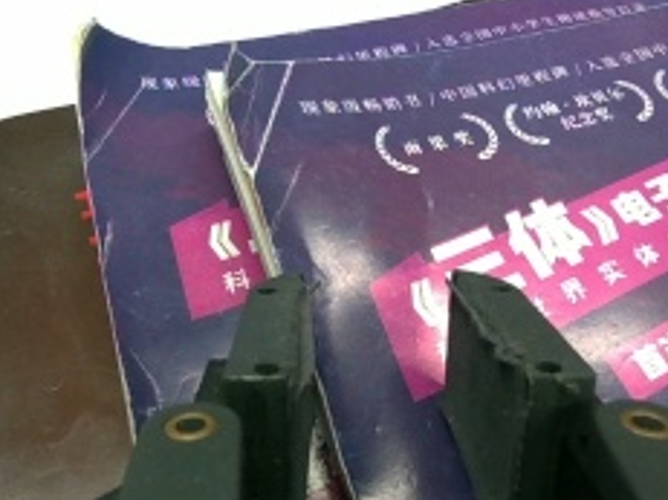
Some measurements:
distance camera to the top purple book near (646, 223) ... 12.7 cm
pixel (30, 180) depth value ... 15.3 cm
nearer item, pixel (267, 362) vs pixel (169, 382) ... Pixel (267, 362)
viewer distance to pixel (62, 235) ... 14.5 cm
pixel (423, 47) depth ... 17.5 cm
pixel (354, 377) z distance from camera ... 9.9 cm
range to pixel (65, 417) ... 12.0 cm
